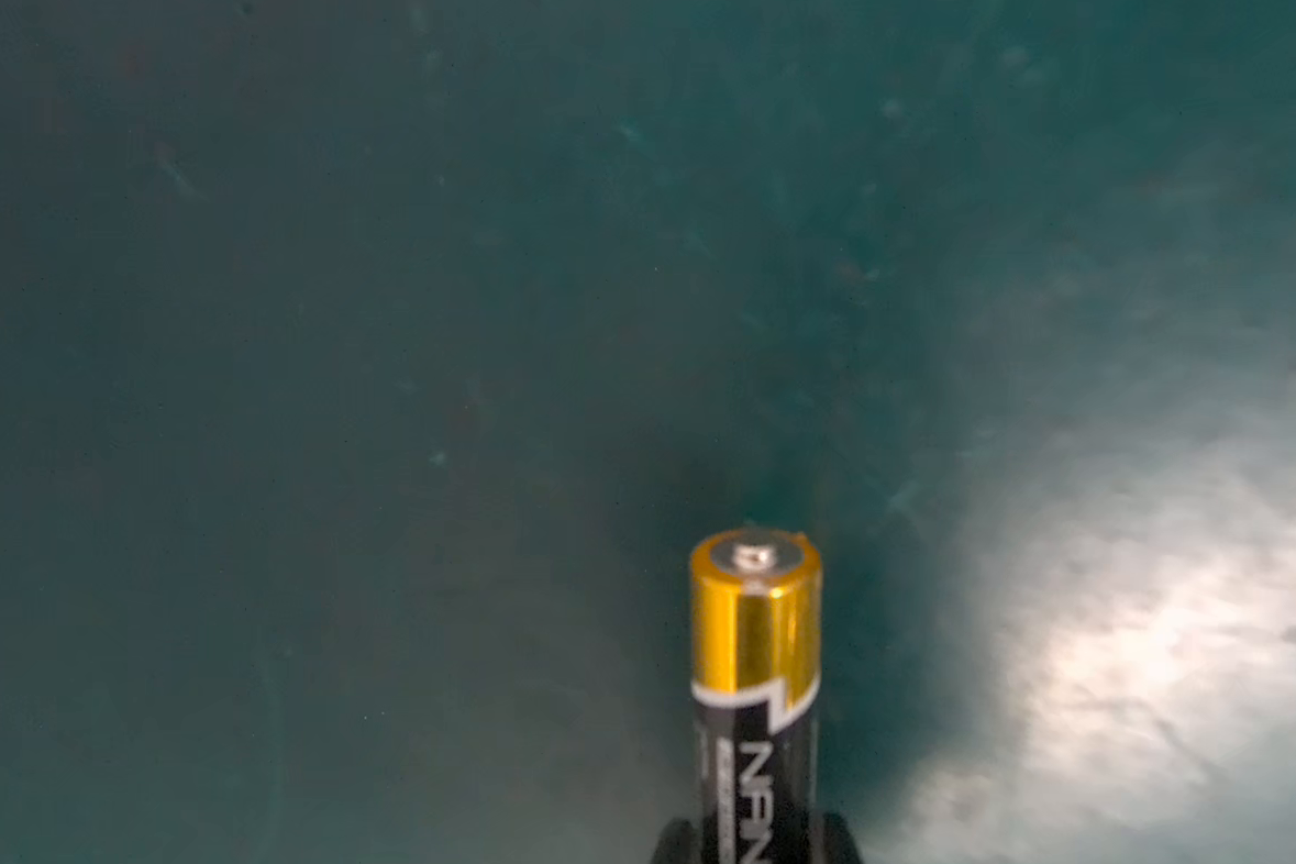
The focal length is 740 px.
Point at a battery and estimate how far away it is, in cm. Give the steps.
Pixel: (750, 569)
Opposite edges: (698, 750), (816, 750)
Apparent span = 816 - 698 = 118 px
True span ≈ 1.3 cm
Distance = focal length * true span / apparent span = 740 * 1.3 / 118 = 8.2 cm
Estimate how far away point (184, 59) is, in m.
0.088
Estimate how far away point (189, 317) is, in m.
0.095
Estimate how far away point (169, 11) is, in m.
0.087
